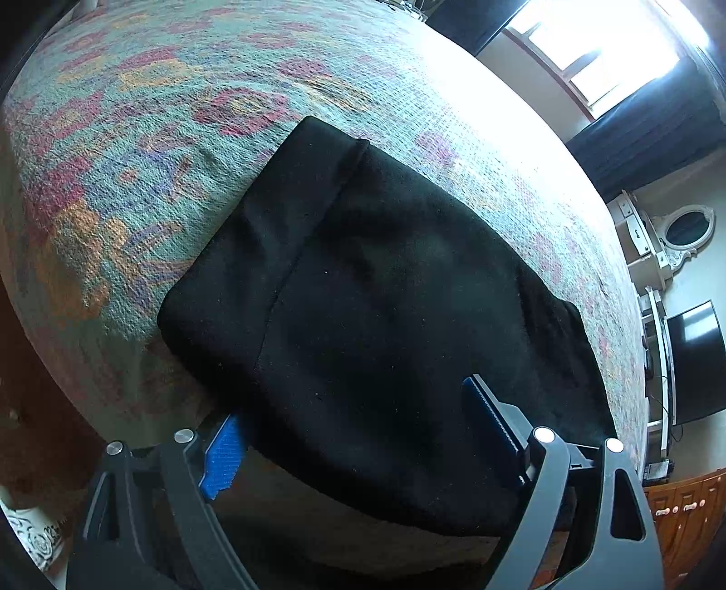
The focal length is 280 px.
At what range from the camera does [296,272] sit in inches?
6.87

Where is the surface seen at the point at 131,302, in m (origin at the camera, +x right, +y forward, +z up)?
(-0.165, 0.149, 0.002)

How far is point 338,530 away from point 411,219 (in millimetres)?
261

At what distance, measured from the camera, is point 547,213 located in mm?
478

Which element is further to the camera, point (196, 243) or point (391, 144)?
point (391, 144)

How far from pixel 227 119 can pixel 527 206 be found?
1.647 ft

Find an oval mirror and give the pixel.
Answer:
(685, 227)

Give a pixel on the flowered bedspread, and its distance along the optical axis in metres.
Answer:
(150, 149), 0.177 metres

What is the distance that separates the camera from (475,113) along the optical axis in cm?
49.2

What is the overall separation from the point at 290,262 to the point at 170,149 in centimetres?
18.3

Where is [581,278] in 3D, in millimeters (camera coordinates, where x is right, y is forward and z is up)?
(479, 467, 58)

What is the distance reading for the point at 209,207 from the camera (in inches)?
7.62

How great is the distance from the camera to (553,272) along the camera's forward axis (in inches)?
15.86

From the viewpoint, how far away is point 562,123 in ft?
6.05

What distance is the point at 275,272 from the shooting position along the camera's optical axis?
0.17 meters

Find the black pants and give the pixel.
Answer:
(372, 308)

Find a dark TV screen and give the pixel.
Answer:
(694, 358)

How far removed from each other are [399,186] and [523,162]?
50.9 centimetres

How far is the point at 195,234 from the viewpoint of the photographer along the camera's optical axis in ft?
0.60

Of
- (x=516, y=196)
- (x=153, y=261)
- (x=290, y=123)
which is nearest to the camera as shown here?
(x=153, y=261)

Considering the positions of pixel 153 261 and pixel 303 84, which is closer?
pixel 153 261

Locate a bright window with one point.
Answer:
(590, 50)
